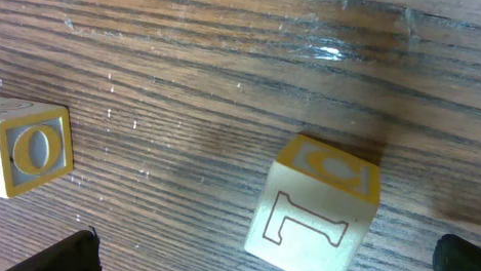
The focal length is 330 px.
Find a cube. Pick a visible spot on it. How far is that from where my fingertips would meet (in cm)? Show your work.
Where the fingertips would meet: at (274, 249), depth ≈ 9.5 cm
Cube: at (320, 199), depth ≈ 8.7 cm
Forward = object depth - fingertip depth = 8.7 - 9.5 = -0.8 cm
Right of the fingertips ≈ 1.2 cm
Down from the fingertips ≈ -1.6 cm
Straight-line distance = sqrt(forward^2 + right^2 + down^2) = sqrt((-0.8)^2 + 1.2^2 + (-1.6)^2) = 2.2 cm
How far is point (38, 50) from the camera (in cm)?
14.0
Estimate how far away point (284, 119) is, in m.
0.116
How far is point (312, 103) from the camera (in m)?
0.112
